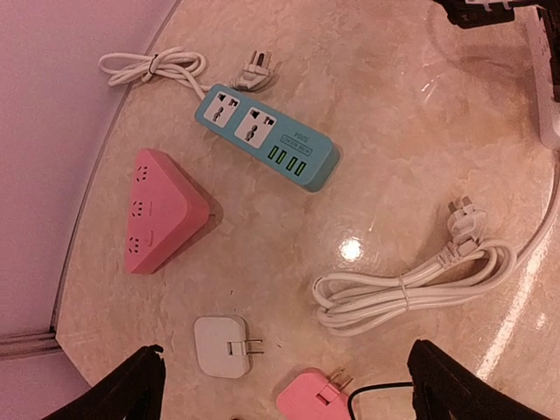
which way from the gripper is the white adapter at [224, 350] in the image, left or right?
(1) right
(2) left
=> 2
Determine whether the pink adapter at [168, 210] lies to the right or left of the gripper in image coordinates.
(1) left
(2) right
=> 1
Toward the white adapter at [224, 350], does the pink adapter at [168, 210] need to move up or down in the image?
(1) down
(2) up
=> 1
